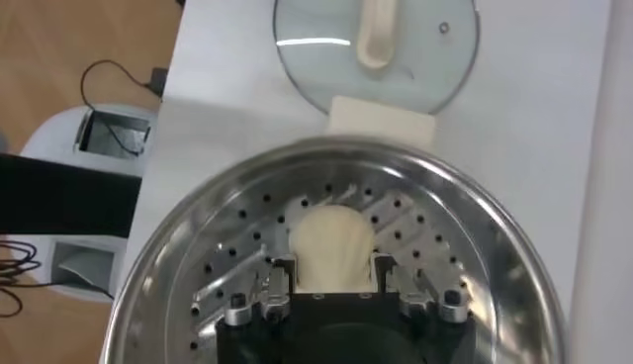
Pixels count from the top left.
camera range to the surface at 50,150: 0.92 m.
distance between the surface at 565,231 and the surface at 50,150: 1.20 m.
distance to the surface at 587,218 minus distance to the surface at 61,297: -0.73 m.
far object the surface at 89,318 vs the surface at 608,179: The surface at 89,318.
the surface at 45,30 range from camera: 1.21 m.
